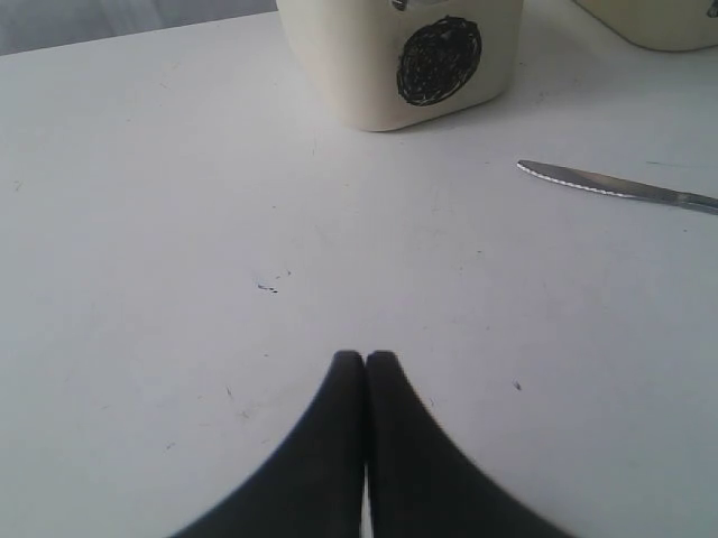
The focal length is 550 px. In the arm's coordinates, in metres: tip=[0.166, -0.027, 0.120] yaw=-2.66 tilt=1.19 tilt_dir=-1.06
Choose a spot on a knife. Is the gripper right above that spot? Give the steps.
Knife: pixel (581, 179)
Going straight down, the gripper lands: below the image
Error right in the image ≈ 0.135 m
Error up in the image ≈ 0.225 m
Image right, in the arm's axes = (cos(yaw), sin(yaw)) = (cos(-2.66), sin(-2.66)) = (-0.886, -0.463)
Image up, in the arm's axes = (-sin(yaw), cos(yaw)) = (0.463, -0.886)
Move = error right × image right + error up × image up = 0.135 × (-0.886, -0.463) + 0.225 × (0.463, -0.886) = (-0.015, -0.262) m
Goal = tip + move = (0.166, -0.027) + (-0.015, -0.262) = (0.151, -0.289) m
Length of the move = √((-0.015)² + (-0.262)²) = 0.262 m
Lined up (within 0.02 m)? 0.262 ≥ 0.02, so no
